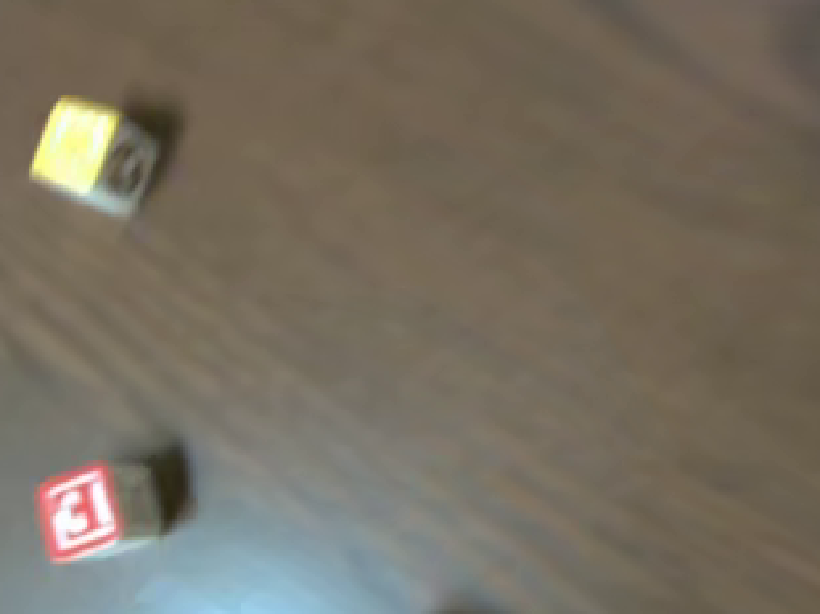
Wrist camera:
To grasp the block @ (101, 512), the gripper must open about 4.2 cm.
The distance from the camera to the block @ (101, 512) comes out to 30.9 cm.
